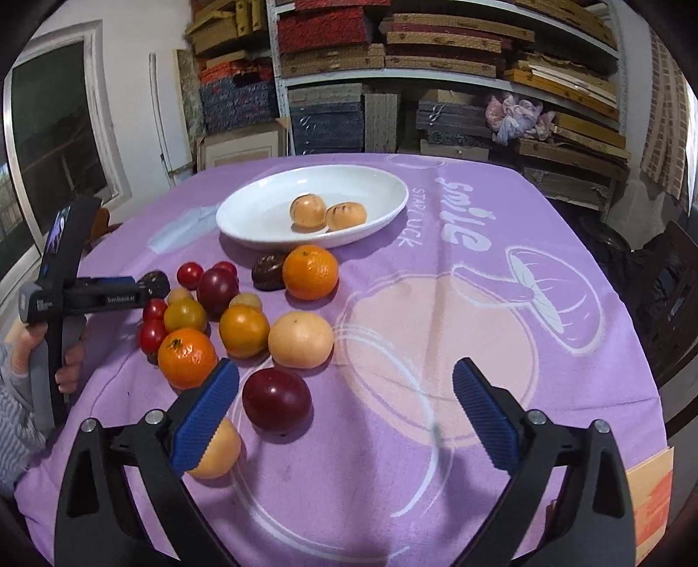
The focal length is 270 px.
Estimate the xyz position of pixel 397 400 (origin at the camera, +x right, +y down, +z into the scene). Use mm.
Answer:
(32, 70, 153)

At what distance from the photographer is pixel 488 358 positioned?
0.171m

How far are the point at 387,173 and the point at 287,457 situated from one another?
0.377 metres

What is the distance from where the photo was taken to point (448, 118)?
40.28 inches

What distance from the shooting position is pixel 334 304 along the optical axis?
0.735 feet

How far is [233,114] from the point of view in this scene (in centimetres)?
128.6

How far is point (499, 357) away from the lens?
0.170 metres

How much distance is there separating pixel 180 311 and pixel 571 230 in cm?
51.9

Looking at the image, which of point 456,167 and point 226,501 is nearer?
point 226,501

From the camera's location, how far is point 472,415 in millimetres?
85

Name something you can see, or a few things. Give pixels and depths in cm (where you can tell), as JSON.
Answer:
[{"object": "dark chair", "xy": [672, 279]}, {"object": "dark red plum", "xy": [277, 399], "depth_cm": 12.9}]

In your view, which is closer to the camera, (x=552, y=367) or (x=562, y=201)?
(x=552, y=367)

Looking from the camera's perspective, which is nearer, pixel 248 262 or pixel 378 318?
pixel 378 318

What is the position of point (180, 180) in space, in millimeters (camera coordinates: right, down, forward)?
(-1021, -663, 1340)

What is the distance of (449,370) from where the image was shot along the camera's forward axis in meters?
0.168

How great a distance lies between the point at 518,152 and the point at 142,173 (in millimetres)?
1907

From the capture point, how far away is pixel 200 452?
0.221 ft

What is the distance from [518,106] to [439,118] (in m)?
0.412
